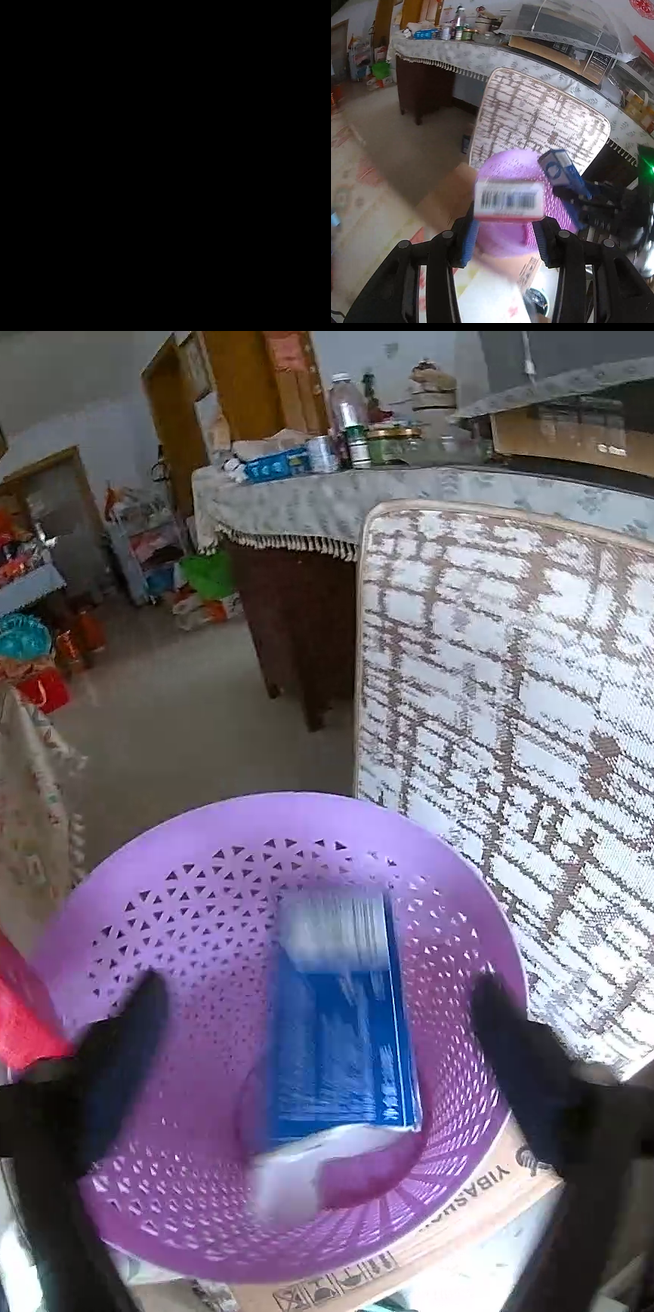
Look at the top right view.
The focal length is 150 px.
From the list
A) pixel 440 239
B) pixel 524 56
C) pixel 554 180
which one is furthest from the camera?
pixel 524 56

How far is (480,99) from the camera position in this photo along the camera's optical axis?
1.56 metres

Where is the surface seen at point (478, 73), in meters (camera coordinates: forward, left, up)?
(0.757, 0.087, 0.496)

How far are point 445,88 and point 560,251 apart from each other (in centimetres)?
175.7

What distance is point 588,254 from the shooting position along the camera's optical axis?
0.06 metres

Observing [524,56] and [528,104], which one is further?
[524,56]

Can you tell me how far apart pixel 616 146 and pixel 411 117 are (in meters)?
1.86

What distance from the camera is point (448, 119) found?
1.59 m

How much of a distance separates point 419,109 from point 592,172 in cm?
158.4

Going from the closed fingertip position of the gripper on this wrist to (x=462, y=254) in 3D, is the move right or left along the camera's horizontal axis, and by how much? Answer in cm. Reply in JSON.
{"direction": "left", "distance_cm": 2.8}

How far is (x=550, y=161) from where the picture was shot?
0.21m

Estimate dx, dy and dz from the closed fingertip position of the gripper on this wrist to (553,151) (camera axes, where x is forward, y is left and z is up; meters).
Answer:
(0.086, -0.080, 0.054)

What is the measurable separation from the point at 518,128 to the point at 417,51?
107.3 centimetres

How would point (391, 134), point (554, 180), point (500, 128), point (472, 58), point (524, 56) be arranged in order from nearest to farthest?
point (554, 180), point (500, 128), point (524, 56), point (472, 58), point (391, 134)

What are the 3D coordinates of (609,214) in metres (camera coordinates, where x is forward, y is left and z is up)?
(0.121, -0.125, -0.057)

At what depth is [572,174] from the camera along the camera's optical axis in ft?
0.67

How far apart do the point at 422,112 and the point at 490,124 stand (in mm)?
1248

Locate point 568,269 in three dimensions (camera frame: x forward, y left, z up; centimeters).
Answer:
(4.5, -3.0, -4.4)

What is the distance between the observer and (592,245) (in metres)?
0.06

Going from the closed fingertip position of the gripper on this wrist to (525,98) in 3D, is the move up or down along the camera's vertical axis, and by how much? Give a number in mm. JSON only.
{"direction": "up", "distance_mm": 224}

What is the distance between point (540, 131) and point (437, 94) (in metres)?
1.41

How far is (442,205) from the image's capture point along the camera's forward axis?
18.23 inches

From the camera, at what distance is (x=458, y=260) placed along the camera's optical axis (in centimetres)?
6.3

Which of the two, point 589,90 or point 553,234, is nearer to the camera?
point 553,234

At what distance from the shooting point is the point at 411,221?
0.20 metres

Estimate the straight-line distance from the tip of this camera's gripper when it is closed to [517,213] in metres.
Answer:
0.05

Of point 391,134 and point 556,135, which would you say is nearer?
point 556,135
